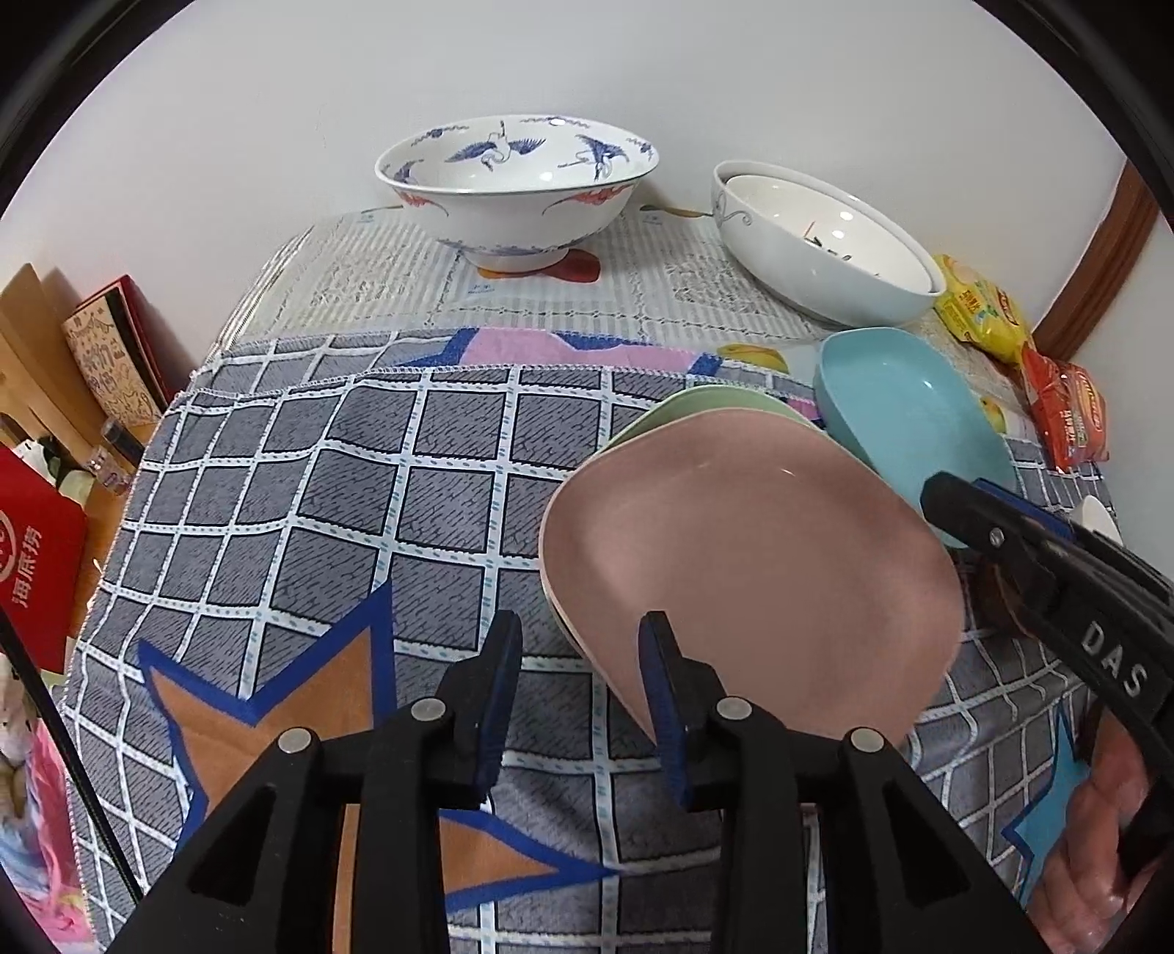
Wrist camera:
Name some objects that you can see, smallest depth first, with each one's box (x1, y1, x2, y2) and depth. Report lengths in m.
- pink plate: [539, 409, 964, 742]; 0.158 m
- white oval bowl: [376, 115, 659, 272]; 0.179 m
- green plate: [605, 385, 814, 451]; 0.182 m
- white oval bowl: [711, 161, 946, 327]; 0.202 m
- blue oval plate: [814, 327, 1016, 512]; 0.231 m

